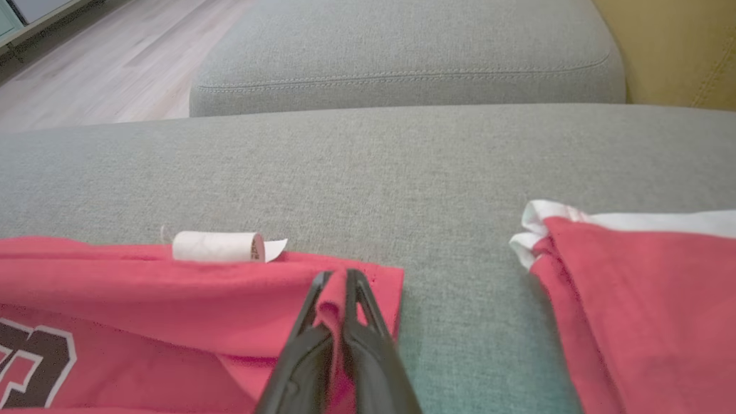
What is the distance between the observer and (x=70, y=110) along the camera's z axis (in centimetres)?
130.0

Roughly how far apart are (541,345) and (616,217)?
61mm

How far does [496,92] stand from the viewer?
0.40 meters

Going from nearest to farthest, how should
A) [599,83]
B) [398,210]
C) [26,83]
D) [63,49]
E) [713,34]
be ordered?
1. [398,210]
2. [713,34]
3. [599,83]
4. [26,83]
5. [63,49]

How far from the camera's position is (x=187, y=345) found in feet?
0.40

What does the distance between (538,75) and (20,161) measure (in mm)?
510

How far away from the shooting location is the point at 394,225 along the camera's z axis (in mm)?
189

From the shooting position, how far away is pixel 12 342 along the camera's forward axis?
0.467ft

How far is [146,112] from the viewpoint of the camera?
117.8cm

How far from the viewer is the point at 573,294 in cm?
11.5

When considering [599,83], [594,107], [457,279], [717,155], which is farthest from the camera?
[599,83]

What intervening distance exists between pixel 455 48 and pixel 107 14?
2.72m

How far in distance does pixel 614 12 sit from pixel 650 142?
33.4 centimetres

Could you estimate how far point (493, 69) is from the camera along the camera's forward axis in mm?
401

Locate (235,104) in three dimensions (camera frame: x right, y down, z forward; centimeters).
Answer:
(-16.9, -13.0, 45.4)

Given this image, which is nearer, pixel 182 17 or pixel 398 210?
pixel 398 210

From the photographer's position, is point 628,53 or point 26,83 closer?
point 628,53

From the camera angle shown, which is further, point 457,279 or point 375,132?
point 375,132

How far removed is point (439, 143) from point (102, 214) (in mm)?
227

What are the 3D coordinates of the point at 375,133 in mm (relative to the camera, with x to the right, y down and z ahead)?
(5, -53, 268)

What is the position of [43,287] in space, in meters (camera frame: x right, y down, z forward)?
(-0.132, 0.032, 0.126)

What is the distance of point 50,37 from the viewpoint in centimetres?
206.2

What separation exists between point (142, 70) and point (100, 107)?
277 mm
